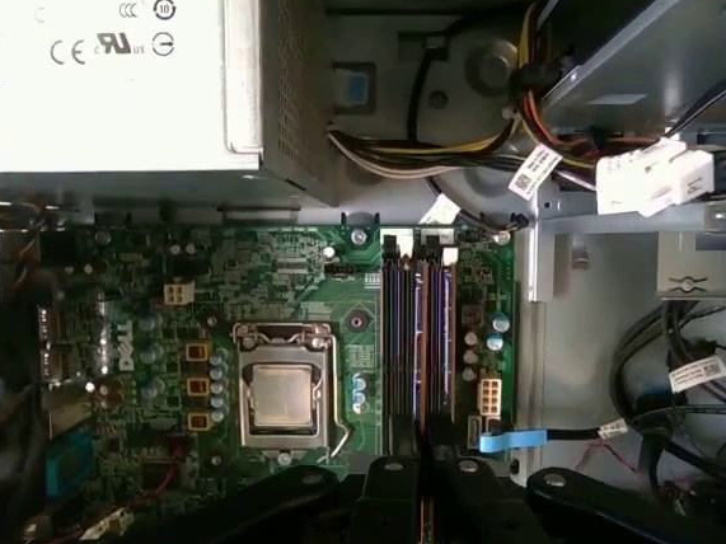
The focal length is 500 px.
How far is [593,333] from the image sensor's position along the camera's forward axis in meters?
0.270

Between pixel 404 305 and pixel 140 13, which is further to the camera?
pixel 404 305

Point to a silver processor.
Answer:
(281, 395)

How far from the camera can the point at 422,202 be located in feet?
0.857

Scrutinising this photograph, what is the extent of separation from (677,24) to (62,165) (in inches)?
5.92

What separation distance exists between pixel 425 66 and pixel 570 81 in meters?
0.097

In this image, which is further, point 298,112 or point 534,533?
point 298,112

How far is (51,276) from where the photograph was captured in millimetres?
242

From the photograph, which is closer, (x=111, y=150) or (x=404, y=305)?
(x=111, y=150)

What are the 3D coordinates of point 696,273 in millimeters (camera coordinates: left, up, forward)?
(-142, -1, 207)

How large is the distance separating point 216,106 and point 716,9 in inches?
4.59

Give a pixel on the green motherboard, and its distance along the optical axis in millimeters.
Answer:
[165, 350], 266 millimeters

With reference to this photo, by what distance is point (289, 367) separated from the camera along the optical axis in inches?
10.16

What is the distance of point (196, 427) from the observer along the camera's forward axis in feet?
0.863

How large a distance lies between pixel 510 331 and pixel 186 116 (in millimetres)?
195

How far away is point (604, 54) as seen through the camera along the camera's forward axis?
0.148 meters

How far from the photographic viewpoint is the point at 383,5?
252 millimetres

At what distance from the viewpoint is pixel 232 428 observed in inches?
10.47

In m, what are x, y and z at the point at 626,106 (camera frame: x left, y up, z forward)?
(-0.106, 0.067, 0.199)
